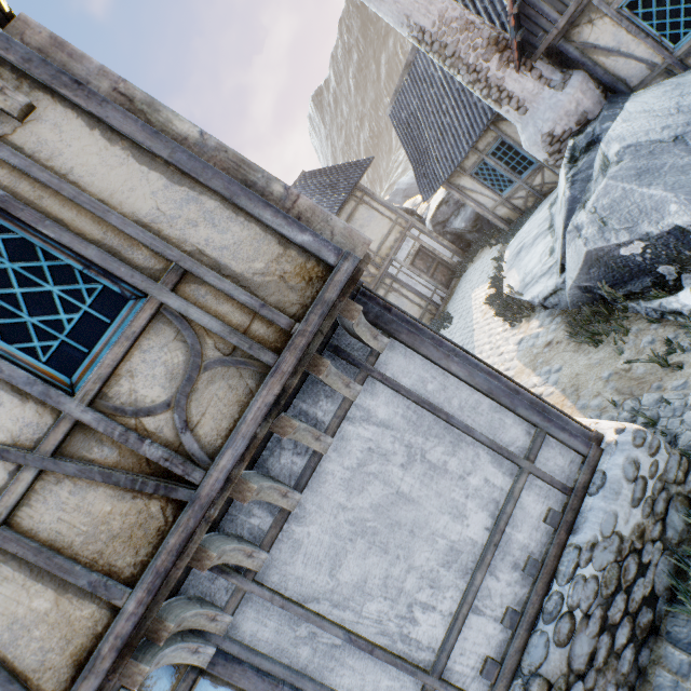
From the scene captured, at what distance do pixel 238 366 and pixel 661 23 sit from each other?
932 cm

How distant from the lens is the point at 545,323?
730 cm

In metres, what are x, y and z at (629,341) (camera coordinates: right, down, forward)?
(4.21, -0.06, 5.11)

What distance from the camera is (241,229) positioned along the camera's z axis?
8.16ft

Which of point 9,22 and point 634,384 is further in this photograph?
point 634,384

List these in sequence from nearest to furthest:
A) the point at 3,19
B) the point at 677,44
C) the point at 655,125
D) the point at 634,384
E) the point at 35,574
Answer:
1. the point at 35,574
2. the point at 3,19
3. the point at 634,384
4. the point at 655,125
5. the point at 677,44

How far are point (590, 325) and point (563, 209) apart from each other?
233 cm

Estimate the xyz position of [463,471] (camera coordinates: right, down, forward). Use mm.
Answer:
(1089, 1158, 3182)

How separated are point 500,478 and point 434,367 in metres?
1.21

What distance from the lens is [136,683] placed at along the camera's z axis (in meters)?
2.18

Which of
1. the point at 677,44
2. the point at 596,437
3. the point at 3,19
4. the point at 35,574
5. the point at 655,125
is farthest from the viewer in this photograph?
the point at 677,44

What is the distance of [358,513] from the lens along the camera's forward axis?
2.98 meters

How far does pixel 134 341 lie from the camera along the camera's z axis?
225 cm

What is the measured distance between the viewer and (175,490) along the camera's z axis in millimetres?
2193

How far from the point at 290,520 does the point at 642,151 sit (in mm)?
6794

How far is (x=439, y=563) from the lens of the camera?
305 cm

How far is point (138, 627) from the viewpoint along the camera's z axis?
86.4 inches

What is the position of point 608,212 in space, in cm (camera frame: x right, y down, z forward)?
(386, -196, 507)

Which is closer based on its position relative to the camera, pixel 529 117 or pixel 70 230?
pixel 70 230

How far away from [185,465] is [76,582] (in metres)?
0.86

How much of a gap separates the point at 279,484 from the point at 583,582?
282cm

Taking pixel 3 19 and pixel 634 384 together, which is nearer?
pixel 3 19

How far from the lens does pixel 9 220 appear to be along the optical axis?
2.23 metres
